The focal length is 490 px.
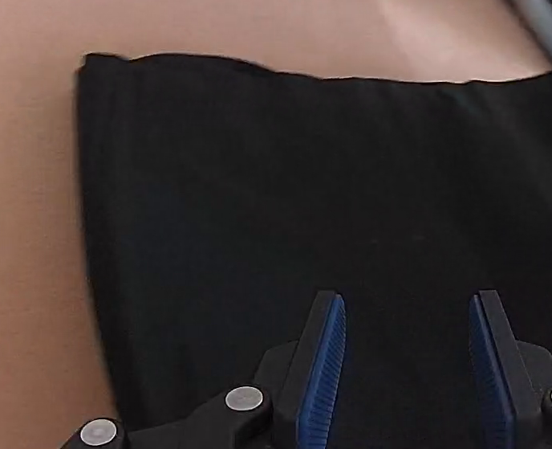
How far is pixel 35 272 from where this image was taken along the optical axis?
0.191 meters

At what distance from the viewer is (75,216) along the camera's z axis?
0.210 metres

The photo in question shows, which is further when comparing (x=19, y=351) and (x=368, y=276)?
(x=368, y=276)

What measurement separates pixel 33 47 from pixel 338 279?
0.736ft

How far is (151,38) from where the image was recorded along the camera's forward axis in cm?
28.8

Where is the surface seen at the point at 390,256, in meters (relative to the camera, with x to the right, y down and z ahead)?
(0.051, 0.015, 0.219)

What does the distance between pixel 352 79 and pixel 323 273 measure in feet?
0.411

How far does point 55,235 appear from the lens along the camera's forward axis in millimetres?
202

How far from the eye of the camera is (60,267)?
7.65 inches

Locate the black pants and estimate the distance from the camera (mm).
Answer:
(337, 191), 234 mm

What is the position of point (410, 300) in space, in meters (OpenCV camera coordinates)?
(0.057, 0.034, 0.209)

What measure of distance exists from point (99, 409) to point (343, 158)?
163mm

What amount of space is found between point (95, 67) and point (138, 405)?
170mm

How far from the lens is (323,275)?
209mm

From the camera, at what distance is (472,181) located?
0.241 m

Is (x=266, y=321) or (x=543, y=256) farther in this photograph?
(x=543, y=256)

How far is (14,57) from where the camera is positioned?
0.256 metres

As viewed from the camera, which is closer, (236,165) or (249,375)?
(249,375)
